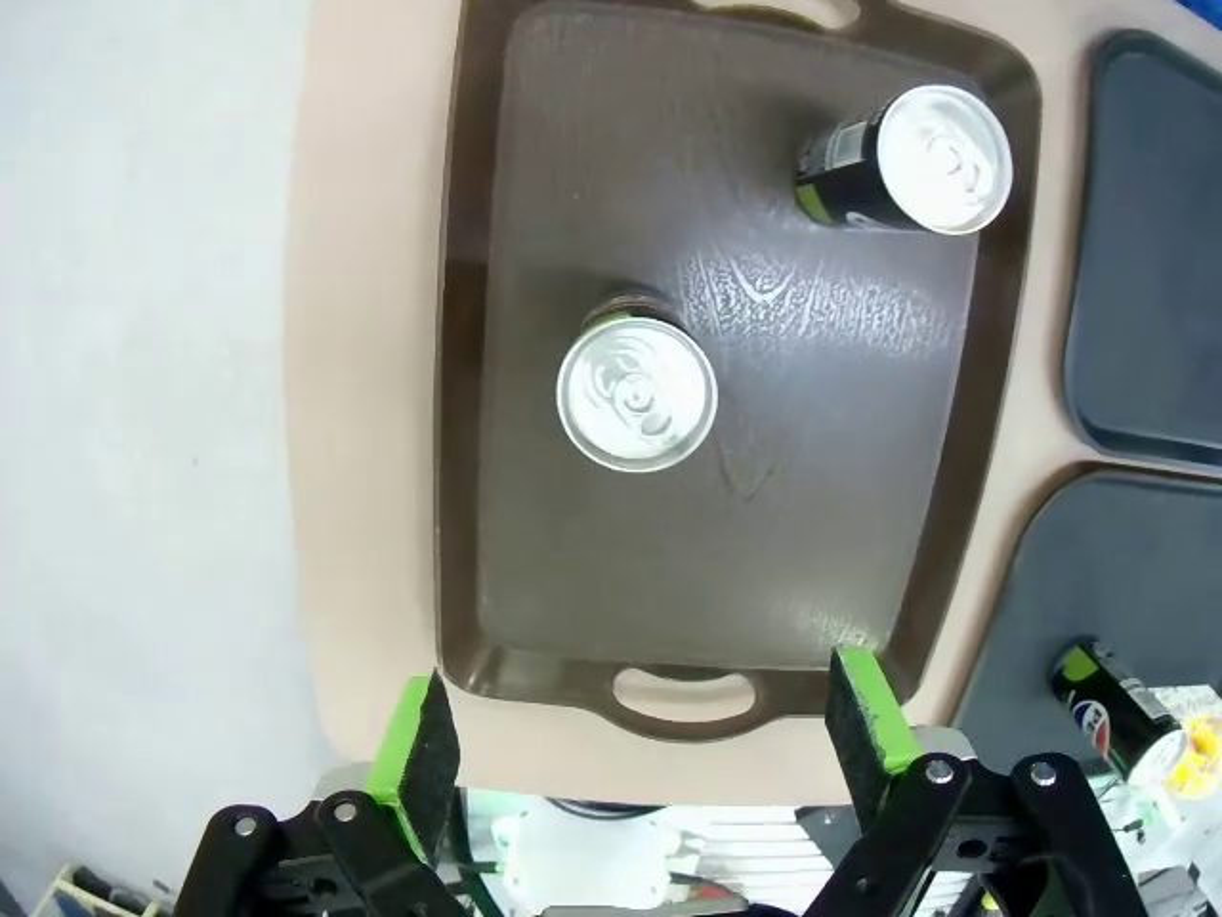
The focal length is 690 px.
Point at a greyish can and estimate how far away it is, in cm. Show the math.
Position in the image: (634, 392)
Edge pixels: (556, 393), (716, 393)
Size in the image = 716 - 556 = 160 px
Actual size ≈ 5.3 cm
Distance = focal length * actual size / size in the image = 690 * 5.3 / 160 = 22.9 cm
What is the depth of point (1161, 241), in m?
0.308
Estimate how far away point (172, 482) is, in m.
1.048
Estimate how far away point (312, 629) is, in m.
0.399
